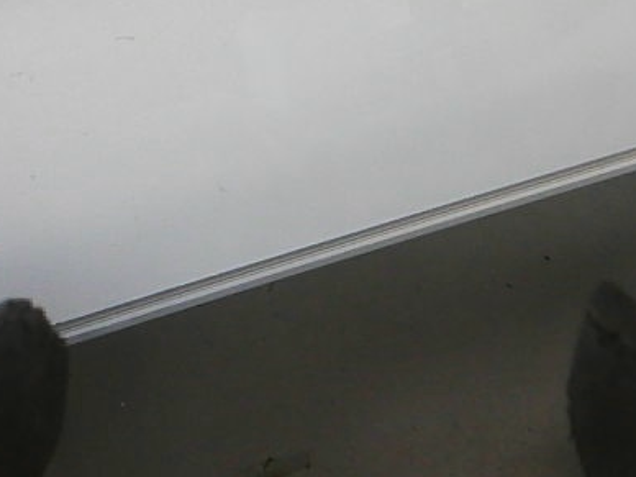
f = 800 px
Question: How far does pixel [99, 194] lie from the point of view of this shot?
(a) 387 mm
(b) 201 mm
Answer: (a)

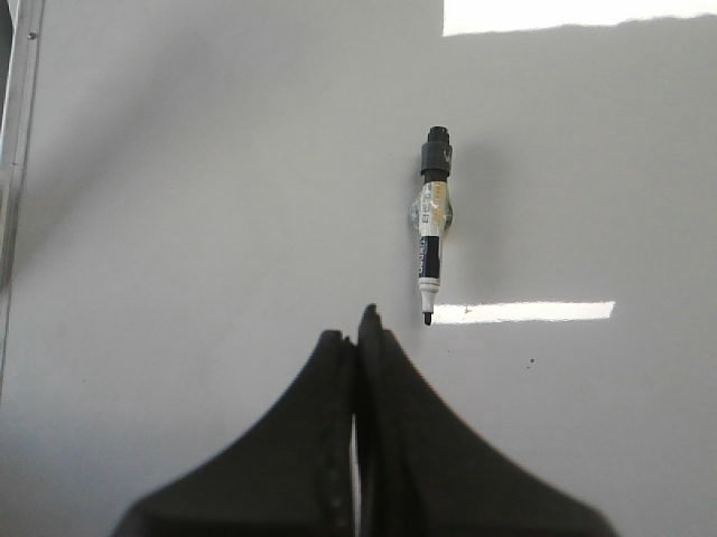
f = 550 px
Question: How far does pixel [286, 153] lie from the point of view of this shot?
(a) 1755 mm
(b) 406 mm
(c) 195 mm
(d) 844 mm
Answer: (b)

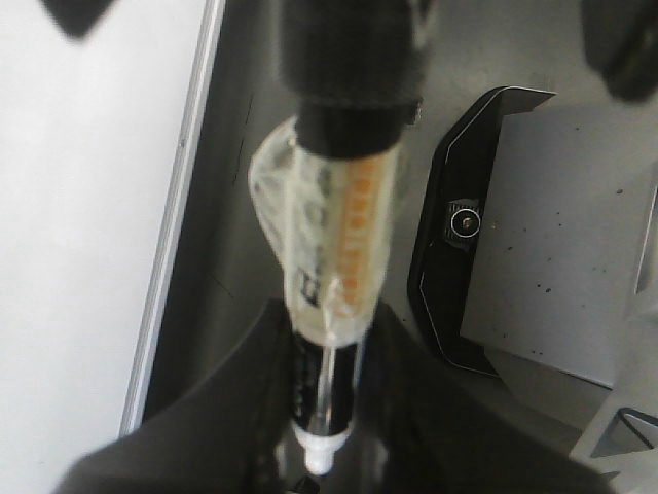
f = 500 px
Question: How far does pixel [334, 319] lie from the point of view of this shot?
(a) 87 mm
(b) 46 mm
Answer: (a)

